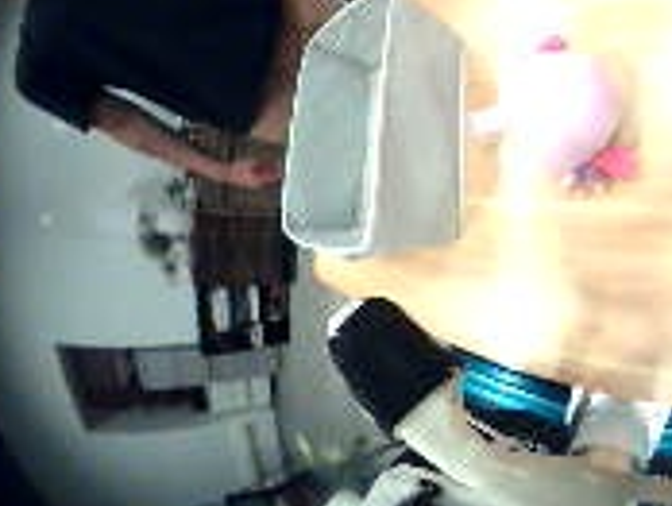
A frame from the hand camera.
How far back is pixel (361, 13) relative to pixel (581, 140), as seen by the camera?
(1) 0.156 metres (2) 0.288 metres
(1) 0.156 metres
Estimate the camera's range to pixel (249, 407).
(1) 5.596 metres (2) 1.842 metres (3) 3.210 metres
(3) 3.210 metres
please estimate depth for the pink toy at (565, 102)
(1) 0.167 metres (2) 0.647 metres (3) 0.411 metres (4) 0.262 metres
(1) 0.167 metres
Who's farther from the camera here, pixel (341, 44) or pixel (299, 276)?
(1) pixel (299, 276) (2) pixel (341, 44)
(1) pixel (299, 276)
